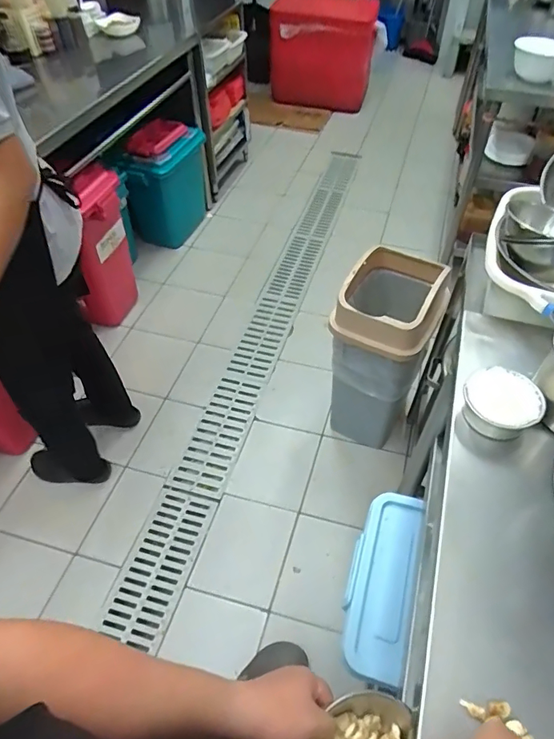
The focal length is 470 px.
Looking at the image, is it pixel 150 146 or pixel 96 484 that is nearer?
pixel 96 484

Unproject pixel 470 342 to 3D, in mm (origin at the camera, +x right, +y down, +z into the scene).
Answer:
(351, -48, 829)

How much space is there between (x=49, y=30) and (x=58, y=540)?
2045 millimetres

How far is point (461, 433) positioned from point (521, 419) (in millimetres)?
92

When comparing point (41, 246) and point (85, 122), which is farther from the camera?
point (85, 122)

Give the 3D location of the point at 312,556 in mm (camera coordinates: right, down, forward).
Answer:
(120, 625, 1519)

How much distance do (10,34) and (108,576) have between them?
7.327ft

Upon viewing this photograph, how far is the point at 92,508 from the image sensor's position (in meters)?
1.696

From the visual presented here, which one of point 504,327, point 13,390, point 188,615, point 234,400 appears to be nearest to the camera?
point 504,327

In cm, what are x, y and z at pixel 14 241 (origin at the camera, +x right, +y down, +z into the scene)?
(-59.8, -28.9, 113.0)

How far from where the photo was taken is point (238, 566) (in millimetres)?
1533

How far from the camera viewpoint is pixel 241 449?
186.1cm

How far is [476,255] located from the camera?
1221 mm

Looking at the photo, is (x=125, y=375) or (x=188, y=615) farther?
(x=125, y=375)

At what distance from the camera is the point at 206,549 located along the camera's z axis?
62.08 inches

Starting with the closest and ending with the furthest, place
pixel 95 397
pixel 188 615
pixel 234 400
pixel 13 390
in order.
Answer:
pixel 188 615 < pixel 13 390 < pixel 95 397 < pixel 234 400

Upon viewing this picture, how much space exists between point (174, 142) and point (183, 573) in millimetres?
2037

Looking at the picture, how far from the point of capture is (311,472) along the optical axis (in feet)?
5.717

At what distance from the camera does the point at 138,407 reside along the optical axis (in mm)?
2005

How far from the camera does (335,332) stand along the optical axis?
1.428m

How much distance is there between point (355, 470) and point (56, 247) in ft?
3.874

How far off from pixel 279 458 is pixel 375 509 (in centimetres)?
74.9

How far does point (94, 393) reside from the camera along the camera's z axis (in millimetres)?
1837
